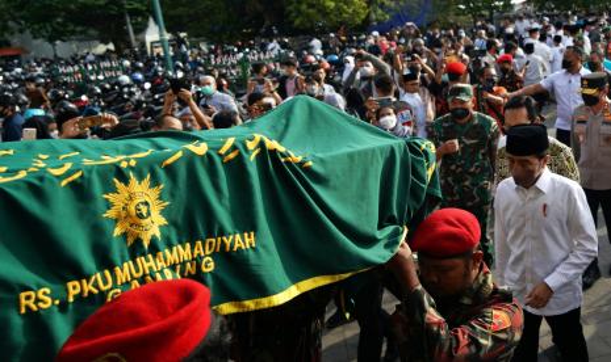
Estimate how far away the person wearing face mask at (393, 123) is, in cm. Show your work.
Opposite edges: (382, 105), (408, 137)
Actual span ≈ 35.6 cm
Apparent span = sqrt((408 - 382)^2 + (137 - 105)^2) = 41 px
Focal length ≈ 600 px
Distance from the camera = focal length * actual span / apparent span = 600 * 35.6 / 41 = 521.0 cm
